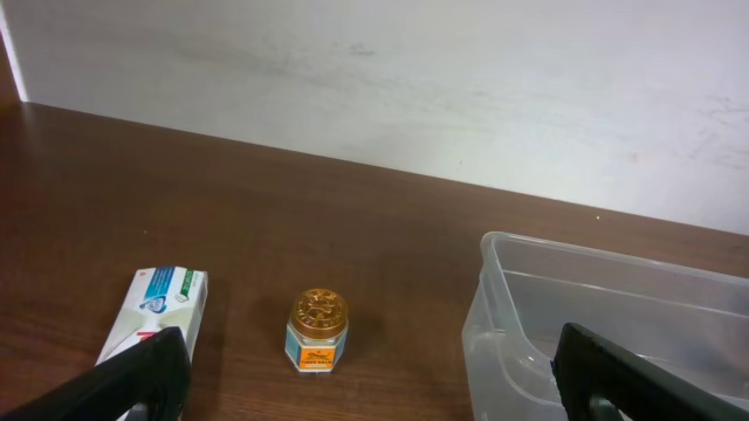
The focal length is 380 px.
quick check: the small gold-lidded jar left or right of the tool tip Left
Distance the end effector must still advance to draw even with the small gold-lidded jar in cm? 12.6 centimetres
